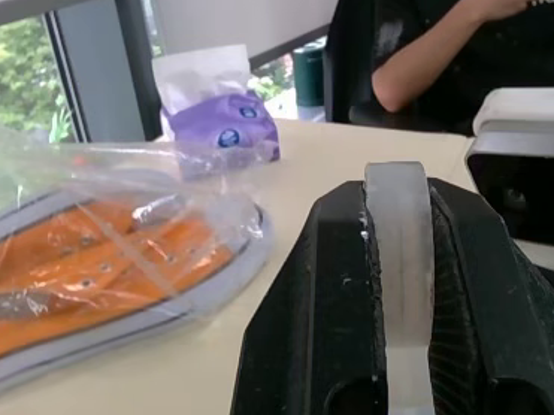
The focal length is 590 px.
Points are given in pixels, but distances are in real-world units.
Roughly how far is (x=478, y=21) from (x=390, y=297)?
0.91m

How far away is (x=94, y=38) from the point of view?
102.4cm

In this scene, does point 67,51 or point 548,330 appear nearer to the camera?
point 548,330

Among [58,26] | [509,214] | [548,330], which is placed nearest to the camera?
[548,330]

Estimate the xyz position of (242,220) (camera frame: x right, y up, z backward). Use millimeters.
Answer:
(-26, -9, -476)

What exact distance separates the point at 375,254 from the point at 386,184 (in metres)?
0.02

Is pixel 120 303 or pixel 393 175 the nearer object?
pixel 393 175

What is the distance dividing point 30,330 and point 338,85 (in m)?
0.97

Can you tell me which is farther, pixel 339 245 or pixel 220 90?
pixel 220 90

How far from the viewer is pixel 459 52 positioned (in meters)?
0.99

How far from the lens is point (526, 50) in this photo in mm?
980

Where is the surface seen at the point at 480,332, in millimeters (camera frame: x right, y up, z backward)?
(22, -13, -62)

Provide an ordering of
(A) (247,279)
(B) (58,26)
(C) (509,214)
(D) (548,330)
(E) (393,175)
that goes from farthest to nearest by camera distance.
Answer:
(B) (58,26), (A) (247,279), (C) (509,214), (E) (393,175), (D) (548,330)

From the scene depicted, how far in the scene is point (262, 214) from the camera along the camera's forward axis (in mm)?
497

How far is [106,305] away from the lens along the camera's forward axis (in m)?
0.41

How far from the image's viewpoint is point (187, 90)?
62.5cm

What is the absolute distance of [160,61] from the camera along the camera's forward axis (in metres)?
0.63

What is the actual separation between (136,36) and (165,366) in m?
0.73

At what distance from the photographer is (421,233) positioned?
8.6 centimetres

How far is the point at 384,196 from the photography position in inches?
3.60

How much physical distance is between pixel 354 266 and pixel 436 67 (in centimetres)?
94.7

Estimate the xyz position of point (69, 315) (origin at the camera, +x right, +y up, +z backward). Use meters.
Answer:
(-0.131, -0.068, -0.397)
